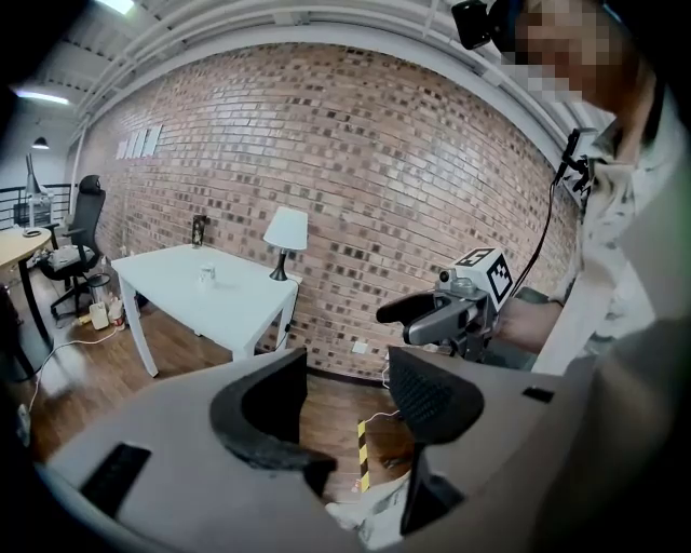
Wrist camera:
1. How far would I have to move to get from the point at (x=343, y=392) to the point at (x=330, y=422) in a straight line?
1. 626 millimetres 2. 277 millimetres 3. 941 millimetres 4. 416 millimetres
2. 277 millimetres
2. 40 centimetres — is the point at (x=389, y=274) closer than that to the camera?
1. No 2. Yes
1. No
